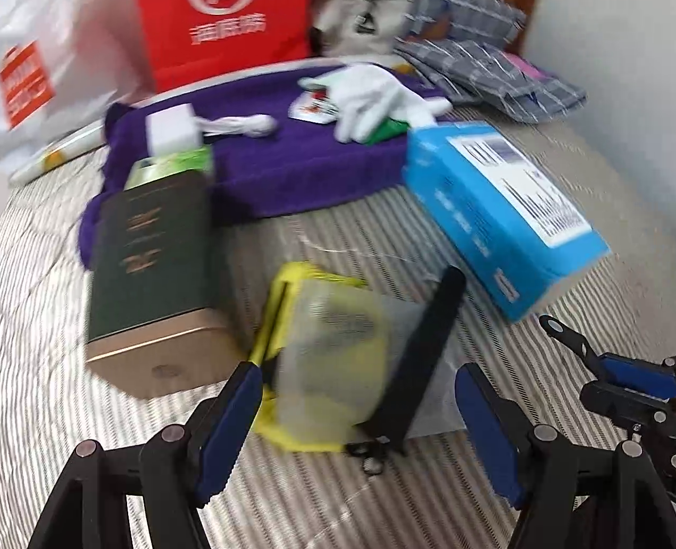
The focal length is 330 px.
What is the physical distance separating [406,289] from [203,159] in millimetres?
196

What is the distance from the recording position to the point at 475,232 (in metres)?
0.21

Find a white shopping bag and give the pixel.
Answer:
(35,67)

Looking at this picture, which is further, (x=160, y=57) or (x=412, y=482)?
(x=160, y=57)

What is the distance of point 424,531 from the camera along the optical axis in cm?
13.3

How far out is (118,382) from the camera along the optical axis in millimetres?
139

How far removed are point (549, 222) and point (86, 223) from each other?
1.106ft

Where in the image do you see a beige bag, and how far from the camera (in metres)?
(359, 14), 0.374 metres

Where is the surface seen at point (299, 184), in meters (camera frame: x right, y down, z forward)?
(-0.029, -0.067, 0.235)

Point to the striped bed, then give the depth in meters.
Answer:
(311,525), 0.136 meters

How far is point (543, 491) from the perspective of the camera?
4.8 cm

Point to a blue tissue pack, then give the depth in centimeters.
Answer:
[498,211], 18.4 centimeters

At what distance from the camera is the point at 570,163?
340mm

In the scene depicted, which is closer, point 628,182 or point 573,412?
point 573,412

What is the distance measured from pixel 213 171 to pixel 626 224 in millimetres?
464

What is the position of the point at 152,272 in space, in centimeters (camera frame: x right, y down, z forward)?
(-9.3, -0.2, 14.5)

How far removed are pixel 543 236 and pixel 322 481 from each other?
0.19 m

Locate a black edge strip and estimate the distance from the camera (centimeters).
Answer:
(423, 355), 17.8 centimeters

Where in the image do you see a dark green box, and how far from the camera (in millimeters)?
[152, 254], 151 millimeters

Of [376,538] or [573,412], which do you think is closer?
[376,538]

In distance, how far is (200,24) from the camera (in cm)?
30.7

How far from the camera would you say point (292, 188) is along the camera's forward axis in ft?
0.78

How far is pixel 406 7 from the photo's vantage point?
35.7 cm
